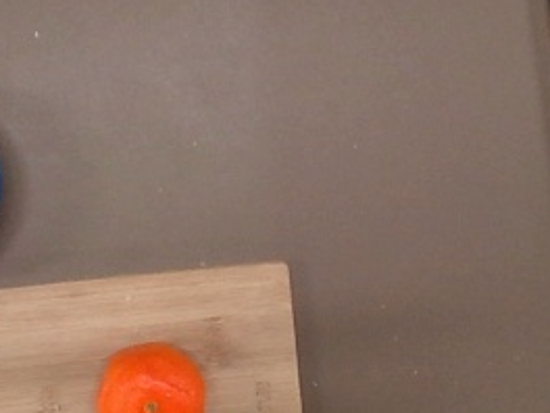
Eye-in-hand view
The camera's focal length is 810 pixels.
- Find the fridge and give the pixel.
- I can't tell, because I don't see any fridge.
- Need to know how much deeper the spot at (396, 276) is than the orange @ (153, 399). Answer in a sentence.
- From the camera, the spot at (396, 276) is more distant than the orange @ (153, 399) by 3.9 in.
